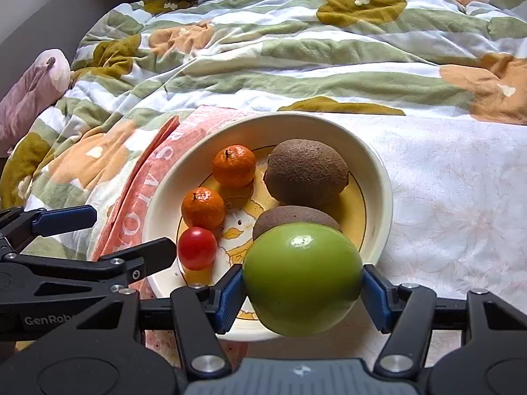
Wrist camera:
If the robot grabbed the cherry tomato @ x=197, y=243 when it meant to grab the green apple, did it err to the left or right?
=> left
Suppose the gripper picks items starting from the bottom of the frame and working up. Which of the orange @ x=235, y=162 or the green apple does it pick second?
=> the orange
For someone behind the camera facing the same way, is the white cloth @ x=497, y=207 on their right-hand side?
=> yes
Reading this image like a line of Arabic text, which would you reach first, the cherry tomato @ x=197, y=243 or the green apple?
=> the green apple
Reading the image line by line, starting at the top like a page of text, which of the orange @ x=235, y=162 or the green apple comes earlier?
=> the orange
Suppose the orange @ x=235, y=162 and the green apple were shifted, keeping their distances from the camera, so it looked straight through both. Which would be in front, the green apple or the orange @ x=235, y=162?
=> the green apple
